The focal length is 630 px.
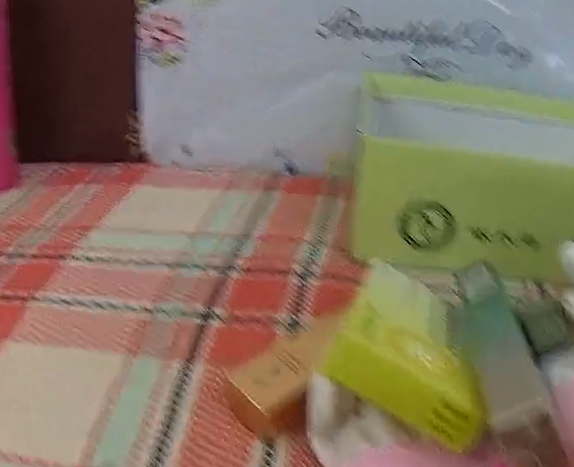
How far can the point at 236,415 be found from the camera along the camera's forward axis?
11.54 inches

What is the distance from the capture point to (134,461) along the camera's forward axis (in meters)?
0.27

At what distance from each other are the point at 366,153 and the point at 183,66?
23.5cm

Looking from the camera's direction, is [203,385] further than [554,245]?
No

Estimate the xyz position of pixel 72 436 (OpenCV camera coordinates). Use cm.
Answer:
(-10.5, 9.0, 27.8)

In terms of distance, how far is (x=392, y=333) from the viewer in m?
0.25

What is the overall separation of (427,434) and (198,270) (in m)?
0.21

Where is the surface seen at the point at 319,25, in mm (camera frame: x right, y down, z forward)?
(20, -173, 508)

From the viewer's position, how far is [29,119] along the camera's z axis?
58.1 cm

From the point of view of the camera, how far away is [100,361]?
0.33 metres

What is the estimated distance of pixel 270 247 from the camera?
1.405 feet

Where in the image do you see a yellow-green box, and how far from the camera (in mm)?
(405, 363), 230 mm

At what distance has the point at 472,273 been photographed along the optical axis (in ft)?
1.07

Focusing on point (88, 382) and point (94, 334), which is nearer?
point (88, 382)

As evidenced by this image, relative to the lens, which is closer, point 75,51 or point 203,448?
point 203,448

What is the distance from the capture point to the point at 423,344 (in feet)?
0.84

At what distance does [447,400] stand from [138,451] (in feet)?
0.47

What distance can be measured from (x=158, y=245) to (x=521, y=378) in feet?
0.92
